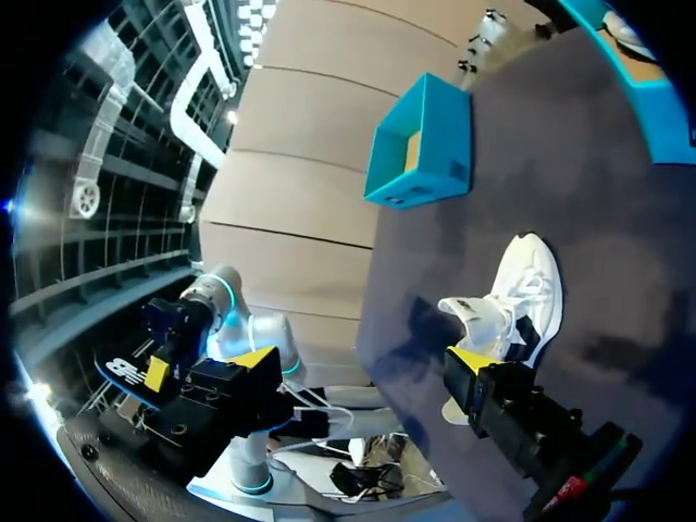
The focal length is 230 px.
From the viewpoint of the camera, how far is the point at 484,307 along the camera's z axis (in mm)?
231

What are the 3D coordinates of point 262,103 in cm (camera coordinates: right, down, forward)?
(-84.0, -136.7, 141.3)

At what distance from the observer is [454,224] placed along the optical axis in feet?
1.638

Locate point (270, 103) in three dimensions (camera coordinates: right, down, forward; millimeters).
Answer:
(-774, -1363, 1429)

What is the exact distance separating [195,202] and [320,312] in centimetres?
614.1

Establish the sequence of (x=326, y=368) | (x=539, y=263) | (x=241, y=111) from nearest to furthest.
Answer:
(x=539, y=263)
(x=241, y=111)
(x=326, y=368)

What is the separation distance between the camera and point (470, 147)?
443 millimetres

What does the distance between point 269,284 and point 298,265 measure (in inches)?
12.44

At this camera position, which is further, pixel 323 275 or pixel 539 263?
pixel 323 275

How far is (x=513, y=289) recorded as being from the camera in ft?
0.767

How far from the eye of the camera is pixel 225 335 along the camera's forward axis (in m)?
0.414

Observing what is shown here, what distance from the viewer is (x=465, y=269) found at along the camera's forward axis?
0.443m

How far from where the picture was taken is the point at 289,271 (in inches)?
69.47

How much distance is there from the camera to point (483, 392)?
70mm

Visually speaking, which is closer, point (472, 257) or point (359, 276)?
point (472, 257)

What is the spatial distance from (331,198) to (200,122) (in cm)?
605.0

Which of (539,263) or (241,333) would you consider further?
(241,333)

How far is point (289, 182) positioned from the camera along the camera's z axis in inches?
65.89

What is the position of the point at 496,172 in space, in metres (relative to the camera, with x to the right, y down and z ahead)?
(0.265, -0.190, 0.373)

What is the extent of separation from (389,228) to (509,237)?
1.812 ft

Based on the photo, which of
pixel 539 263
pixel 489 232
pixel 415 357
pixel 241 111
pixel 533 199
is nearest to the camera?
pixel 539 263

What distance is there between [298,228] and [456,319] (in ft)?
4.678

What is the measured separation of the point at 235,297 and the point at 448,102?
66.1 centimetres
